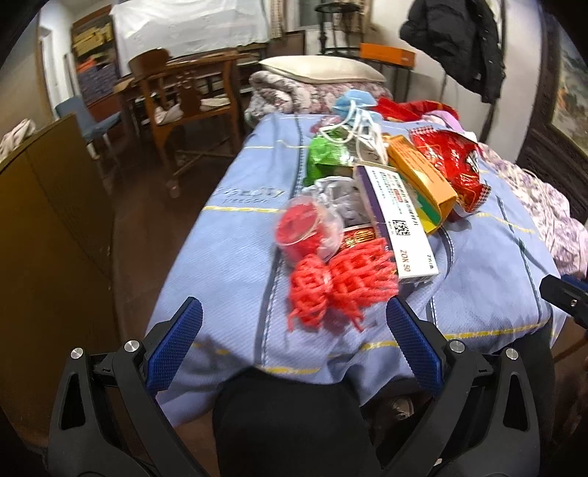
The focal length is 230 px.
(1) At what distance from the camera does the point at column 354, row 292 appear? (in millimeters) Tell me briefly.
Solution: The distance between the lens and the point at column 354, row 292 is 122 millimetres.
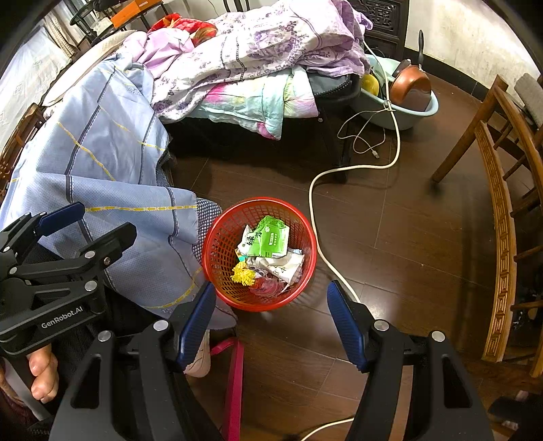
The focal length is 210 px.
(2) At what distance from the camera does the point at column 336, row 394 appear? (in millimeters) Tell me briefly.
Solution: The distance between the lens and the point at column 336, row 394 is 408 millimetres.
